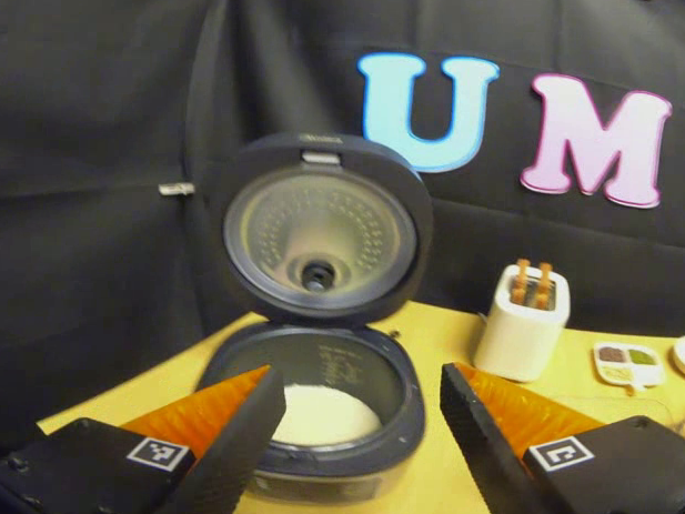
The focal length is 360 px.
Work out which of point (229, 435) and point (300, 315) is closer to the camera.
Point (229, 435)
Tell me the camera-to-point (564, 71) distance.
22.0 inches
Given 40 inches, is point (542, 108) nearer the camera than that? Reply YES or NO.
YES
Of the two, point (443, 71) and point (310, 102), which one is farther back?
Point (310, 102)
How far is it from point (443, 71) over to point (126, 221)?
34.2 inches
